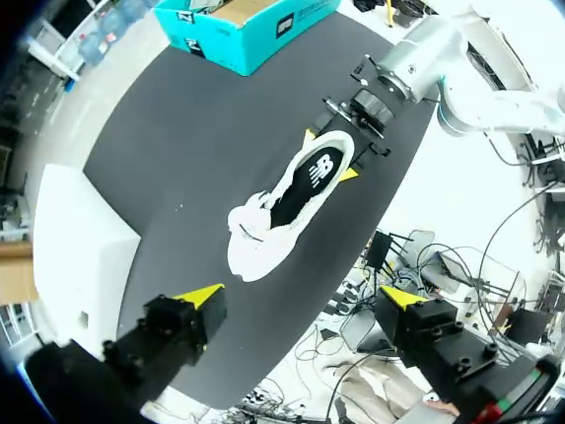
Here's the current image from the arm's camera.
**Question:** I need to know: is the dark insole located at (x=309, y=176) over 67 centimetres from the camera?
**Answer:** No.

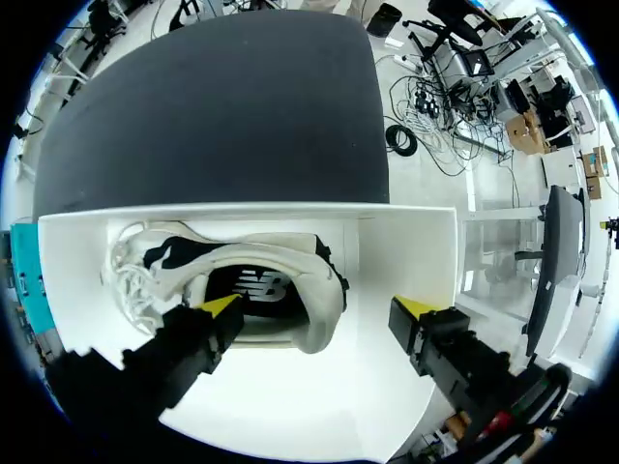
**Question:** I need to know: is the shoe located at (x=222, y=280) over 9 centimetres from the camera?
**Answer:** Yes.

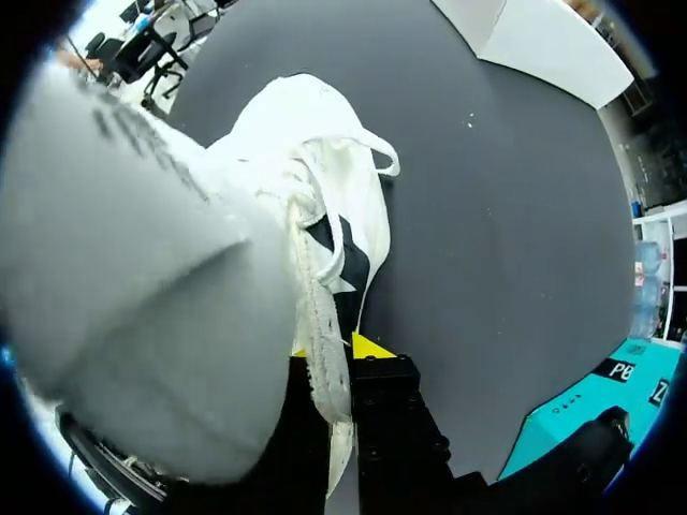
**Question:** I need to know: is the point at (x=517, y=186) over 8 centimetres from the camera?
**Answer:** Yes.

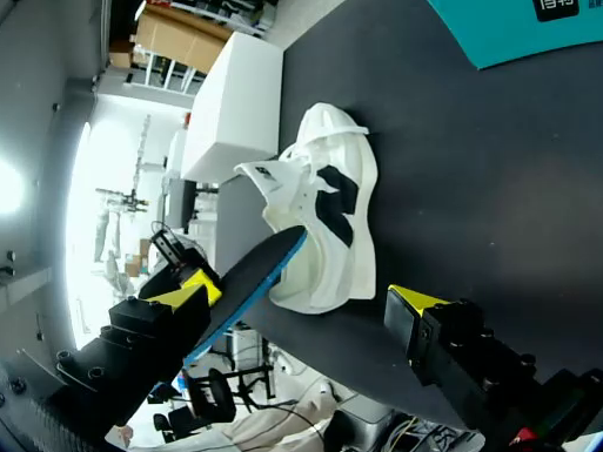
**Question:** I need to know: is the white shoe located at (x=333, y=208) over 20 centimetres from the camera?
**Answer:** Yes.

